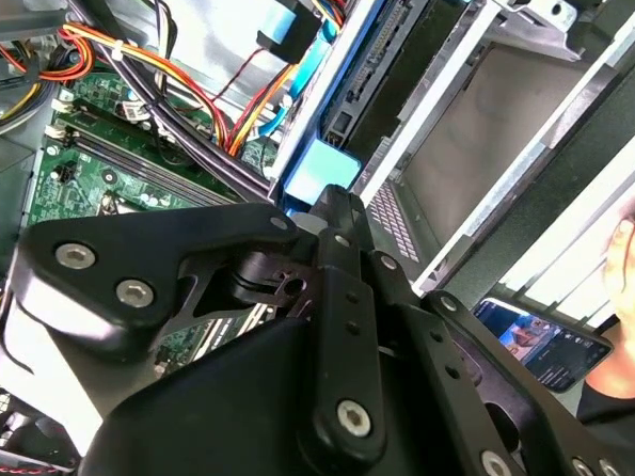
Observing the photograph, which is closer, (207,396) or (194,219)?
(207,396)

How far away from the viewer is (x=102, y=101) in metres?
0.293

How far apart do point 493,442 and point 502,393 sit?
0.113 feet

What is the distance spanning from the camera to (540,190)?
0.159 meters

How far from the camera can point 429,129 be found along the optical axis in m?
0.314

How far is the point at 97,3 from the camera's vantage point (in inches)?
7.57

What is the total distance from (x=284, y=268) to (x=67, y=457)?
27.3 cm

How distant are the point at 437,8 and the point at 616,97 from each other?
0.220ft

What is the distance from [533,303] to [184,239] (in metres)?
0.398

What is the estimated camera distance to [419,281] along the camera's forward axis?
0.186 metres

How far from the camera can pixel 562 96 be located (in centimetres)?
18.0

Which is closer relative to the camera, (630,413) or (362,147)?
(362,147)

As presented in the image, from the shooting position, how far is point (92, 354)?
0.068 metres

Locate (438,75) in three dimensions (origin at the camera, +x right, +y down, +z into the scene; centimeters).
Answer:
(4.5, -6.0, 15.7)

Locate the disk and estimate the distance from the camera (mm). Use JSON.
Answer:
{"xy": [319, 164], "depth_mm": 171}

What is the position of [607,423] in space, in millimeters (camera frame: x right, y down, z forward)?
(362, 231, 528)

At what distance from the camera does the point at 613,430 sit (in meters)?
0.526

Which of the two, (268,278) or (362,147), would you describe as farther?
(362,147)
